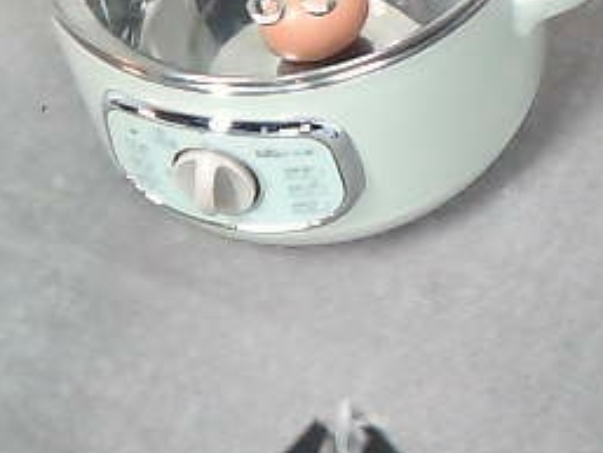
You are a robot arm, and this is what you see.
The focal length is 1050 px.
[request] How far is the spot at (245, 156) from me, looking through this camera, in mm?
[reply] Somewhere near 458 millimeters.
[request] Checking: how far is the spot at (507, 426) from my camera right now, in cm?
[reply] About 48 centimeters.
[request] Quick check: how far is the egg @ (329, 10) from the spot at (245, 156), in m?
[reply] Close to 0.11 meters.
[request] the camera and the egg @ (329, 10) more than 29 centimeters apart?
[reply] Yes.
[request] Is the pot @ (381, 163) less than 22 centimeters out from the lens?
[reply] No.
